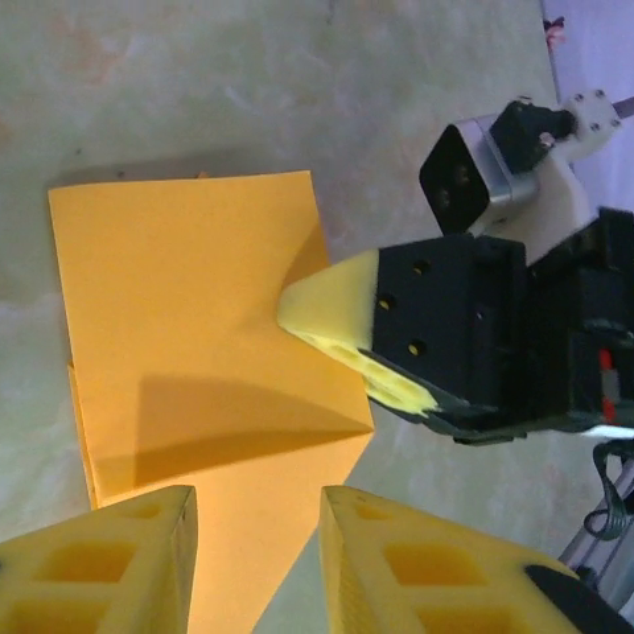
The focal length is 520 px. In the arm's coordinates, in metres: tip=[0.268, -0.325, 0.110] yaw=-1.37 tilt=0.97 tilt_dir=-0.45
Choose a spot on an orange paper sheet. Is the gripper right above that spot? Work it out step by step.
Orange paper sheet: at (194, 392)
Spot straight below the gripper: (61, 452)
Error right in the image: about 0.032 m
Error up in the image: about 0.020 m
Image right, in the arm's axes = (cos(yaw), sin(yaw)) = (cos(-1.37), sin(-1.37)) = (0.199, -0.980)
Image up, in the arm's axes = (-sin(yaw), cos(yaw)) = (0.980, 0.199)
Move = error right * image right + error up * image up = 0.032 * (0.199, -0.980) + 0.020 * (0.980, 0.199) = (0.026, -0.027) m
New position = tip + move = (0.268, -0.325) + (0.026, -0.027) = (0.294, -0.352) m
Length of the move = sqrt(0.026^2 + (-0.027)^2) = 0.037 m
Lined up (within 0.02 m)? 0.037 >= 0.02, so no
